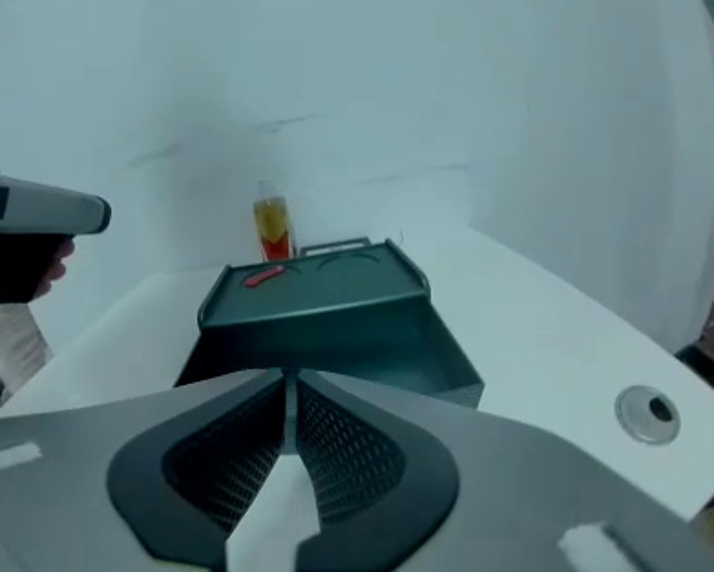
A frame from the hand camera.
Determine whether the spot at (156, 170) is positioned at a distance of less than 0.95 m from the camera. yes
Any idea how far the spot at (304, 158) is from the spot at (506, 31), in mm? 556 mm
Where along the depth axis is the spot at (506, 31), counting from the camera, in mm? 451 mm
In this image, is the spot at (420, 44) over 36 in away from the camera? no
